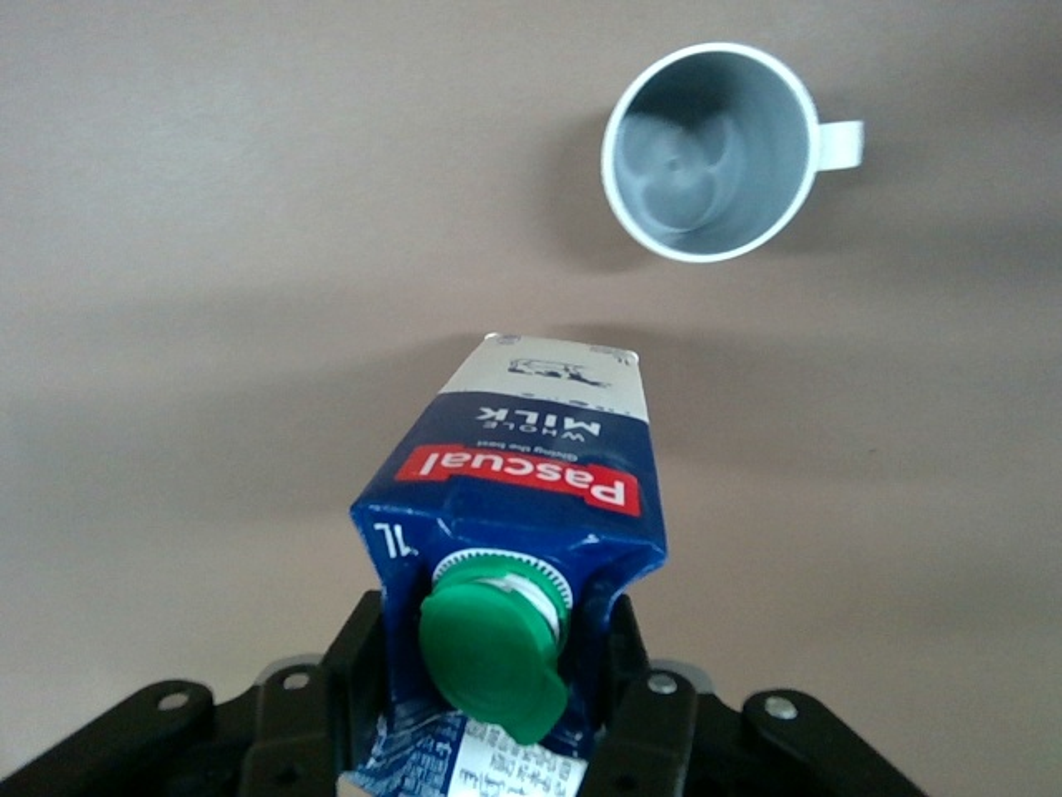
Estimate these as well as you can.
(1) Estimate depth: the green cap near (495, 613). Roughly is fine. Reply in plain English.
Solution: The distance from the camera to the green cap near (495, 613) is 5 inches.
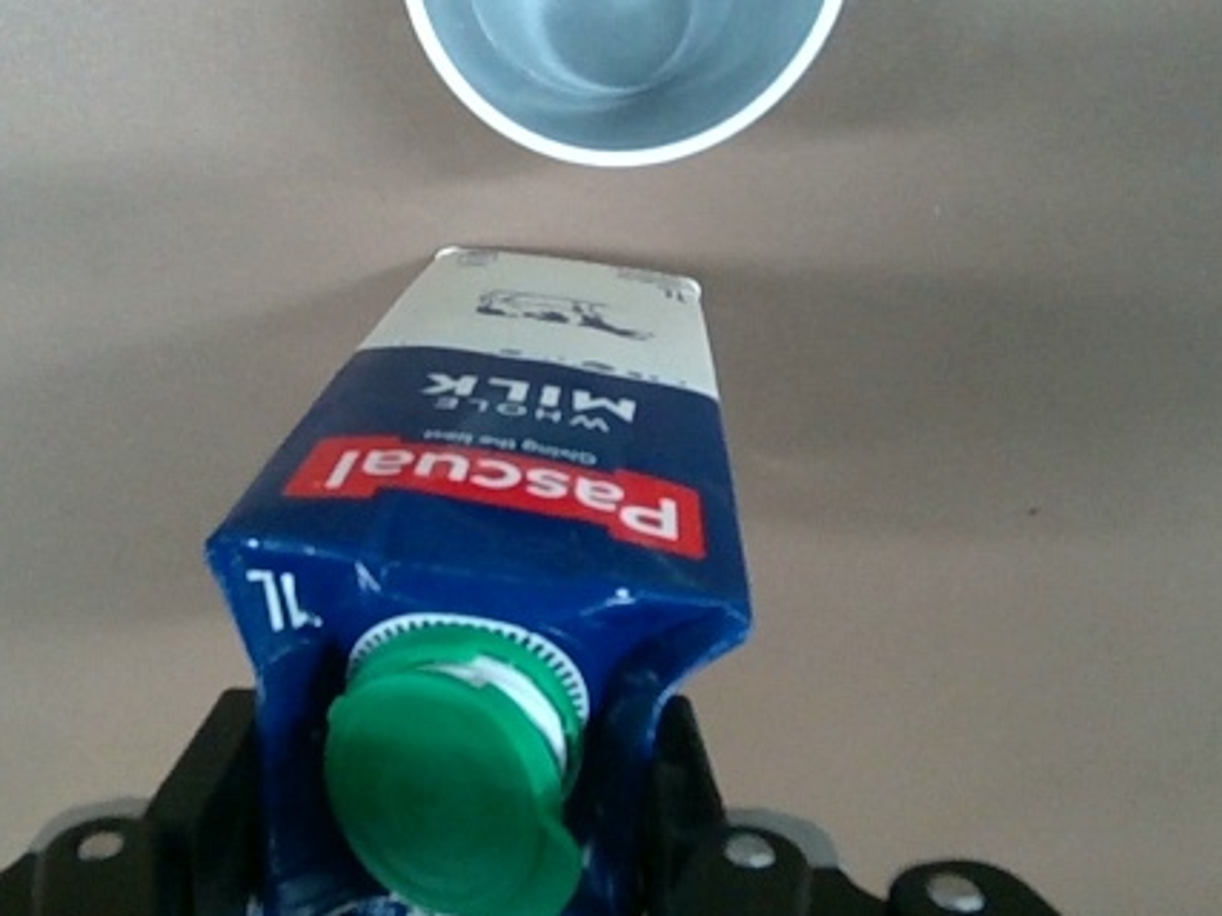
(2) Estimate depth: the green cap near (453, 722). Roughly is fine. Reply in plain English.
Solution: The distance from the camera to the green cap near (453, 722) is 5 inches.
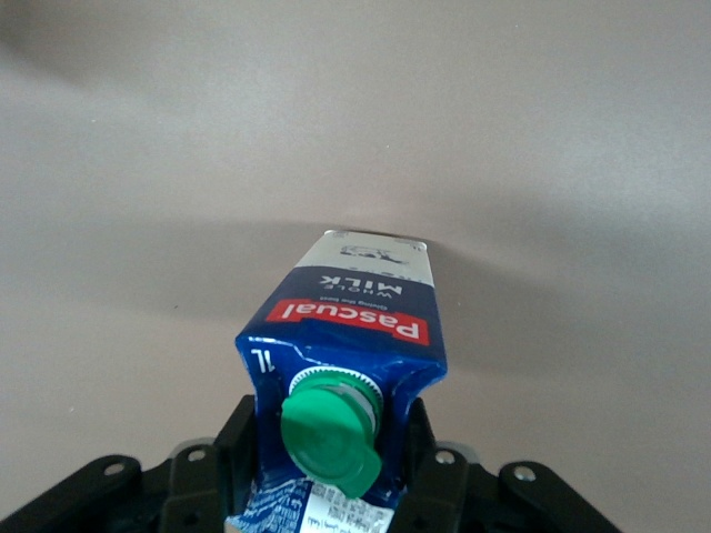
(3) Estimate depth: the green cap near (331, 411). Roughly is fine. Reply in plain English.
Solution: The distance from the camera to the green cap near (331, 411) is 5 inches.
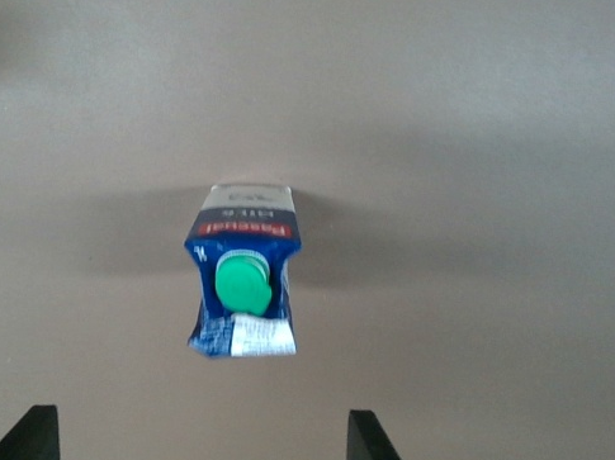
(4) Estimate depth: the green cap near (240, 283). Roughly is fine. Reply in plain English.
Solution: The distance from the camera to the green cap near (240, 283) is 11 inches.
